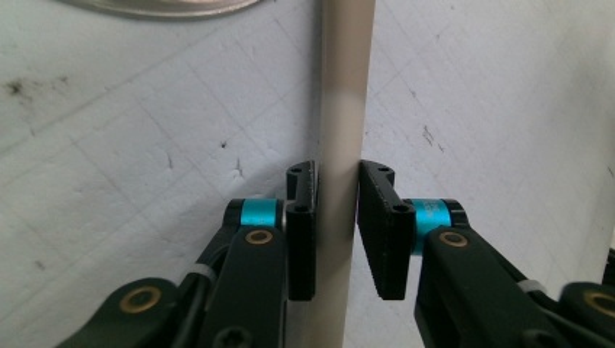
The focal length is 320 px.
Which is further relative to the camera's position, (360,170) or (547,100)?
(547,100)

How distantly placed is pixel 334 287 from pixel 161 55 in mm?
87

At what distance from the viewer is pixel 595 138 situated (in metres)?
0.237

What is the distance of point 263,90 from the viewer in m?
0.110

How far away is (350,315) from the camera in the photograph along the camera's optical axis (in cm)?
11.1

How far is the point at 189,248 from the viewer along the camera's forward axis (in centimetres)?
9.1

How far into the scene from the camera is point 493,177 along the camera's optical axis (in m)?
0.167

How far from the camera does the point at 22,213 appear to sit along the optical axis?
0.244 ft

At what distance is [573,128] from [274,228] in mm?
253

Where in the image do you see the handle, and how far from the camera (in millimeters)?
[341,145], 94 millimeters

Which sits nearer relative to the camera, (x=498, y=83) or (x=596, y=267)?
(x=498, y=83)

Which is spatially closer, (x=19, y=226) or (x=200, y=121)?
(x=19, y=226)

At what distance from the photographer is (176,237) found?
0.293 ft

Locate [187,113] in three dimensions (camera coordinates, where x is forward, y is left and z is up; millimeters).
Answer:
(97, 37, 18)

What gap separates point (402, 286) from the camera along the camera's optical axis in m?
0.078

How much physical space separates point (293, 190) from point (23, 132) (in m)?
0.069

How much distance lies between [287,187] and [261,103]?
0.111 feet

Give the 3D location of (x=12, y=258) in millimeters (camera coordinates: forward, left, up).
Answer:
(72, 68, -20)
